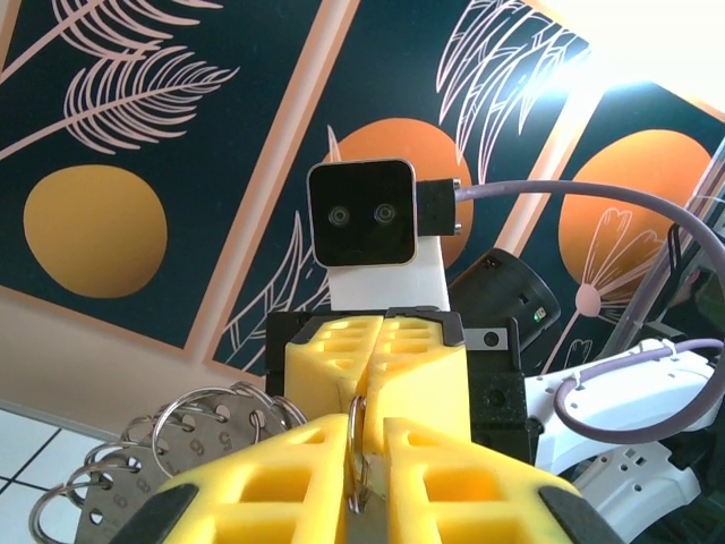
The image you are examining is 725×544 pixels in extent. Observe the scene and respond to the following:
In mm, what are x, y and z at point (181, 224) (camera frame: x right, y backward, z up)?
(-237, -593, 66)

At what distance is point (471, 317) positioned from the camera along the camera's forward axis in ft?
0.816

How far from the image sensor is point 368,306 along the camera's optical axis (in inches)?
7.43

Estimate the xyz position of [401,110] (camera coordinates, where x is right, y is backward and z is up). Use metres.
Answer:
(0.054, -0.588, 0.215)

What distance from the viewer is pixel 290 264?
2.045ft

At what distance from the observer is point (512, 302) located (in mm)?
247

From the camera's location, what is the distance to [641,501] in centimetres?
36.9

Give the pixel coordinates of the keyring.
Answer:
[356,445]

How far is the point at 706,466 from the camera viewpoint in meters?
0.361

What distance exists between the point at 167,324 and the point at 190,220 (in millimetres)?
152

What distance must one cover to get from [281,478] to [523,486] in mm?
37

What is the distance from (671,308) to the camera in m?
0.637

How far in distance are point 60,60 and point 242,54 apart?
214 millimetres

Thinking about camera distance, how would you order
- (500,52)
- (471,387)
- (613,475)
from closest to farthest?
(471,387)
(613,475)
(500,52)

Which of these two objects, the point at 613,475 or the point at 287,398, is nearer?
the point at 287,398

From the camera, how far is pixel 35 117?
54.1cm

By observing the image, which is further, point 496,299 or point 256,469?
point 496,299
